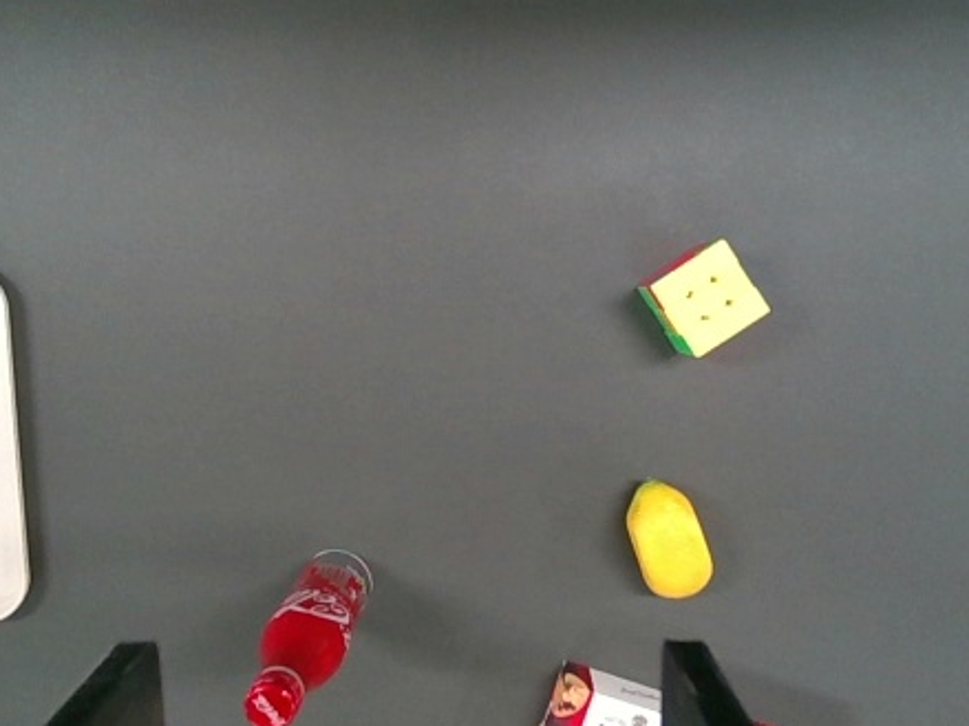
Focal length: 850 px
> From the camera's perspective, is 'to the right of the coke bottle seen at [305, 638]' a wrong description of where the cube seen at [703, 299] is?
no
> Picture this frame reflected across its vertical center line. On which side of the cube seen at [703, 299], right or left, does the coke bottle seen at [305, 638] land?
right
